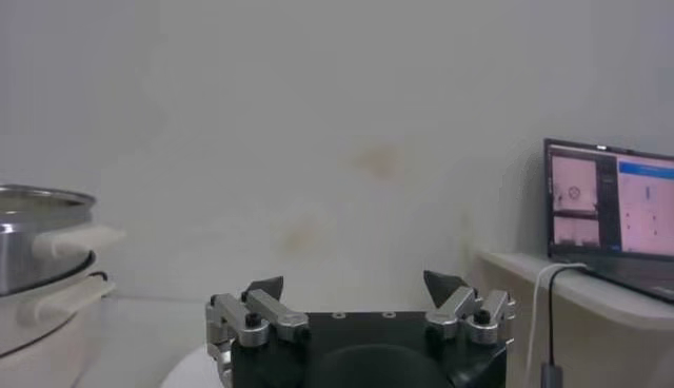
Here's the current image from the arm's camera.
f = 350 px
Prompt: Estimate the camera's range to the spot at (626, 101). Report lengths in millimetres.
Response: 782

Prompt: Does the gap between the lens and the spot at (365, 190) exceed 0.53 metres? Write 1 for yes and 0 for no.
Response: 1

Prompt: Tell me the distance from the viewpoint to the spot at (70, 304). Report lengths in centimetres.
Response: 33.2

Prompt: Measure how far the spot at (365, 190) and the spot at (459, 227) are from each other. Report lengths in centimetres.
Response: 22.2

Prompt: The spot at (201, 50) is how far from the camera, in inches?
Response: 26.0

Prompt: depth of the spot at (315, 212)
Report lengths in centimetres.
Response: 70.7

